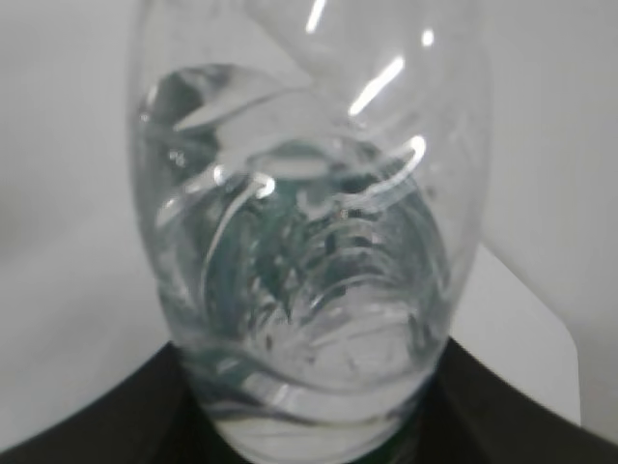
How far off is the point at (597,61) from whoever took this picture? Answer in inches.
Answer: ~15.6 in
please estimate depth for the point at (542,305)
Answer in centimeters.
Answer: ~51.2 cm
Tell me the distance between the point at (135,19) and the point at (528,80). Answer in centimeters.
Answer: ~33.7 cm
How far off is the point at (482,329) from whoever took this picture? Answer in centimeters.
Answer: ~41.9 cm
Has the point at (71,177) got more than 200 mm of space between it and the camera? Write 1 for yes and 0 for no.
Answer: 1
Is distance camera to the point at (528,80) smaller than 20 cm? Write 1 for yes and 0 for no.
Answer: 0
